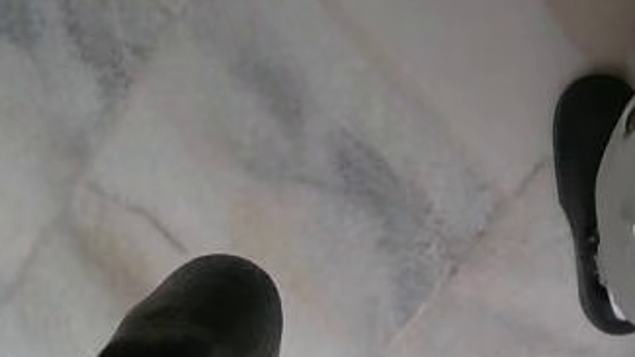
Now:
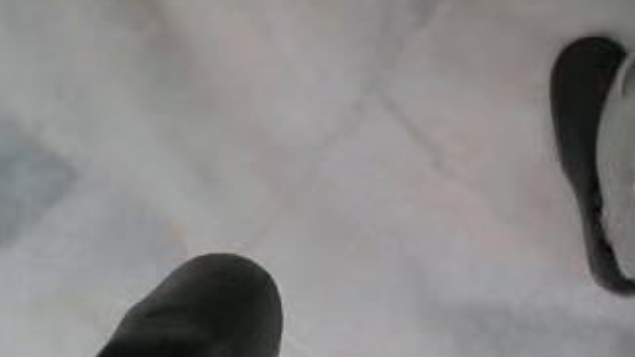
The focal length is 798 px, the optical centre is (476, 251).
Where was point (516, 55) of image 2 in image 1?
[495, 346]
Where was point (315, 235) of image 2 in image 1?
out of view
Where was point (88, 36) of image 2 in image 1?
[96, 336]
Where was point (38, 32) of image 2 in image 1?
[49, 334]
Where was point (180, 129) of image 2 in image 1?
out of view
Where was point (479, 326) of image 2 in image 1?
out of view
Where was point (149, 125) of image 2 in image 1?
out of view
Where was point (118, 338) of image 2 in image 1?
on the gripper
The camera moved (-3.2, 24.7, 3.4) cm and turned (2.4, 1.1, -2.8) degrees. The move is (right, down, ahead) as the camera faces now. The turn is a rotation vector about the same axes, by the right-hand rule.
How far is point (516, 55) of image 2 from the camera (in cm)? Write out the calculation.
Same point in image 1: (495, 346)
Lens distortion: small
With the camera's turn undone = (495, 346) rotated by (-2.4, -1.1, 2.8) degrees = (474, 380)
Disparity in y = 380 − 55 = 325 px
Pixels from centre = 380 − 251 = 129 px
Depth = (focal length × move down − pixels from centre × move ahead) ÷ disparity = (798 × 24.7 − 129 × 3.4) ÷ 325 = (19710.6 − 438.6) ÷ 325 = 19272 ÷ 325 = 59.3 cm
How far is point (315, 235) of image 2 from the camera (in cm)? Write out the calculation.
Same point in image 1: out of view, so can't triangulate
Estimated depth ≈ 62.1 cm
